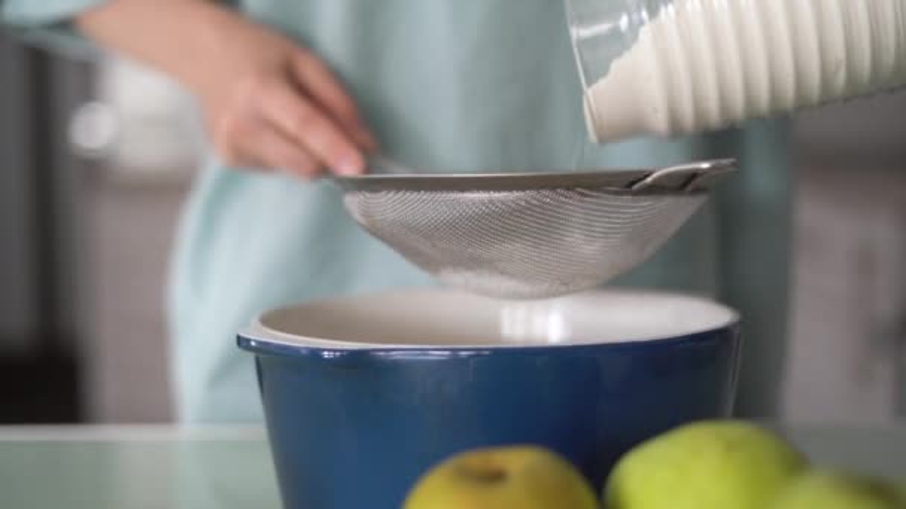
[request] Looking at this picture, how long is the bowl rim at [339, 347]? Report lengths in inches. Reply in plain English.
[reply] The object referred to as the bowl rim at [339, 347] is roughly 8.9in long.
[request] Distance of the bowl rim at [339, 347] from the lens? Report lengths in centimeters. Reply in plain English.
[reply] Looking through the camera, the bowl rim at [339, 347] is about 82.8cm away.
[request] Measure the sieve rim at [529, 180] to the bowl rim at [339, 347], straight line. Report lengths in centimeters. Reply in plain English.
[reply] The bowl rim at [339, 347] lies at a distance from the sieve rim at [529, 180] of about 12.3cm.
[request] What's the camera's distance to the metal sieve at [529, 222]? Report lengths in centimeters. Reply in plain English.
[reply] From the viewpoint of this photo, the metal sieve at [529, 222] is 92.7cm away.
